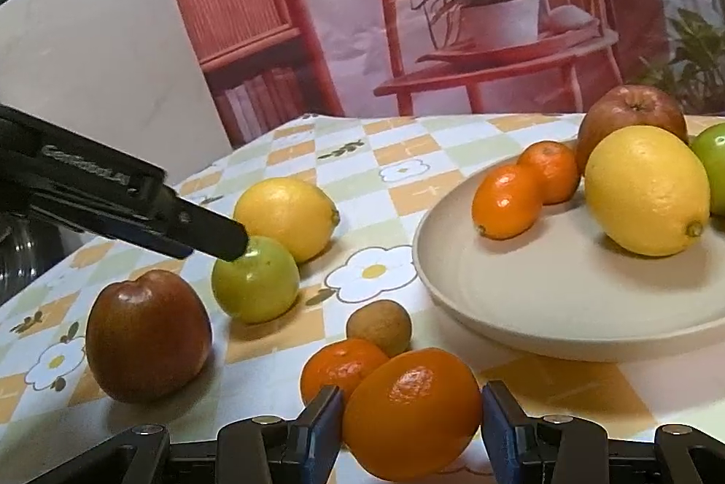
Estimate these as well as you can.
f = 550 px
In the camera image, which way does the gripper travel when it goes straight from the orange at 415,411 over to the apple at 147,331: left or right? left
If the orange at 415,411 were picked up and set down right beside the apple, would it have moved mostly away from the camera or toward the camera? away from the camera
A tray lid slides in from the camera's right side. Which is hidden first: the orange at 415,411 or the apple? the orange
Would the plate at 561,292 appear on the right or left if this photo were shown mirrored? left
